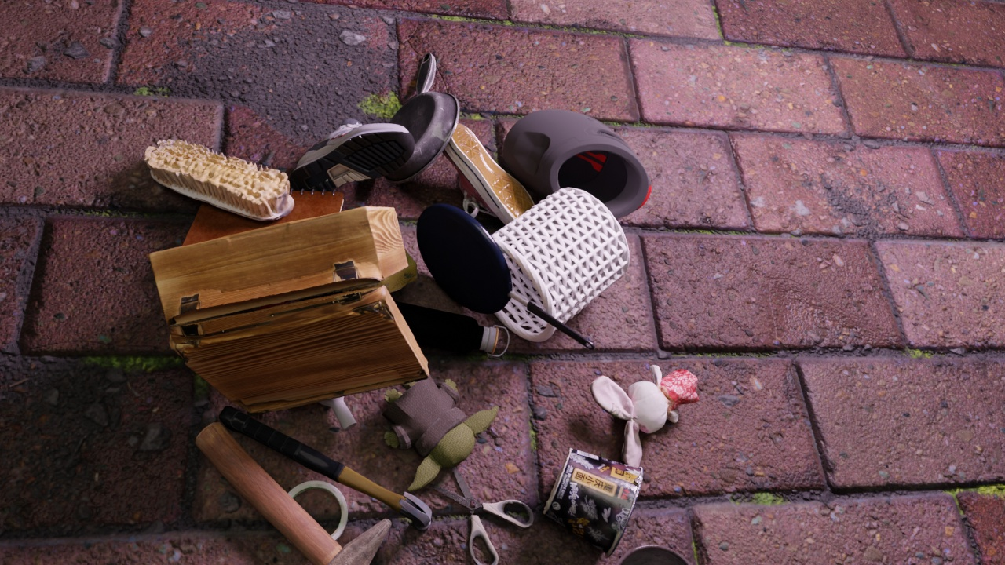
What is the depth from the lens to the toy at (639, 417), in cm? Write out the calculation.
Edge pixels: (592, 395), (698, 395)
True size across the view ≈ 17.1 cm
Size in pixels = 698 - 592 = 106 px
Focal length ≈ 720 px
Depth = focal length * true size / size in pixels = 720 * 17.1 / 106 = 116.2 cm
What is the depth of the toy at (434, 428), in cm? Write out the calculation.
Edge pixels: (382, 412), (497, 412)
True size across the view ≈ 17.2 cm
Size in pixels = 497 - 382 = 115 px
Depth = focal length * true size / size in pixels = 720 * 17.2 / 115 = 107.7 cm
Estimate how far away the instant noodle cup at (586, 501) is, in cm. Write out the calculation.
Edge pixels: (642, 469), (605, 554)
True size across the view ≈ 13.6 cm
Size in pixels = sqrt((642 - 605)^2 + (554 - 469)^2) = 93 px
Depth = focal length * true size / size in pixels = 720 * 13.6 / 93 = 105.3 cm
